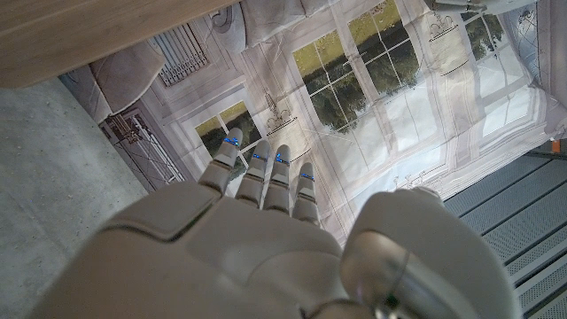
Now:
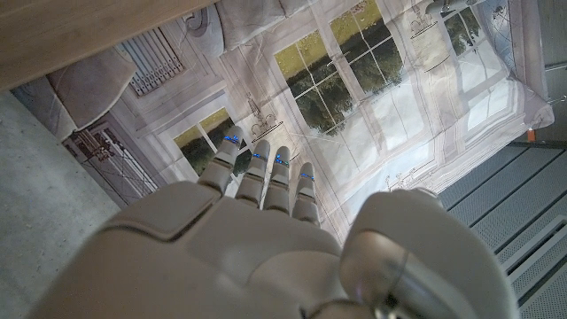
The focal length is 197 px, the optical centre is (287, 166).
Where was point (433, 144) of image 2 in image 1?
[445, 148]
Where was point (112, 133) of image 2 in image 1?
[142, 119]
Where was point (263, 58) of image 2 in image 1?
[282, 55]
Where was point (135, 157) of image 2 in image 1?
[161, 142]
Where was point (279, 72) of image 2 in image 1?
[296, 69]
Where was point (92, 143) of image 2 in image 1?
[124, 127]
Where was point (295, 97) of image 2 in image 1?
[310, 95]
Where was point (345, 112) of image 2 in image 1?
[358, 111]
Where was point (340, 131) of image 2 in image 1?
[352, 130]
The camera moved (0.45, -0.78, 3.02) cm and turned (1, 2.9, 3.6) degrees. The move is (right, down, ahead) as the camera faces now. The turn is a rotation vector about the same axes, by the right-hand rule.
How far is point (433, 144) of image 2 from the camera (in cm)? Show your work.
Same point in image 1: (445, 148)
Lens distortion: small
Corrected for the turn = (445, 148) rotated by (-1, -2.9, -3.6) degrees = (428, 143)
Parallax in x = 428 − 433 = -5 px, too small to triangulate
Estimated depth ≈ 69.6 cm
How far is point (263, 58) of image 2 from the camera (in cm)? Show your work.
Same point in image 1: (282, 55)
Lens distortion: small, but non-square pixels can throw off triangulation
Estimated depth ≈ 55.8 cm
